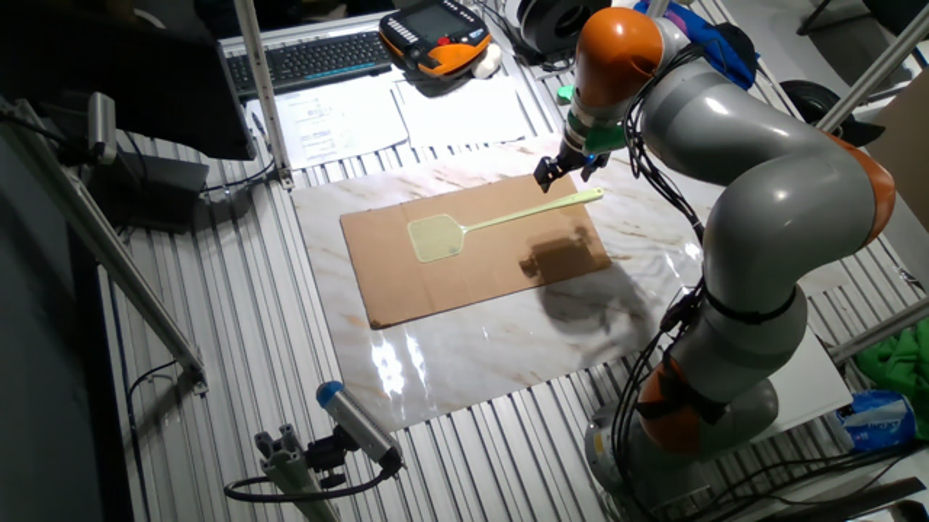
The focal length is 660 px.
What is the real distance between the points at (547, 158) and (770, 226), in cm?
58.3
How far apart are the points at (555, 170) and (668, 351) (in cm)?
45.3
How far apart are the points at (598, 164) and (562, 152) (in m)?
0.12
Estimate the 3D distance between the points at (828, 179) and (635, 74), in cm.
35.1
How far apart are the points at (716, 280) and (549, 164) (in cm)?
50.1
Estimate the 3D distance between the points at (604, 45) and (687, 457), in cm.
62.2
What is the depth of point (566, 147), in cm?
121.1
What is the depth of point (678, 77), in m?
0.87
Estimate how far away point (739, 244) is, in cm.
72.6
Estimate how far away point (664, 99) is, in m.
0.87
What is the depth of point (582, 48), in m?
1.01
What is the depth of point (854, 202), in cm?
70.8
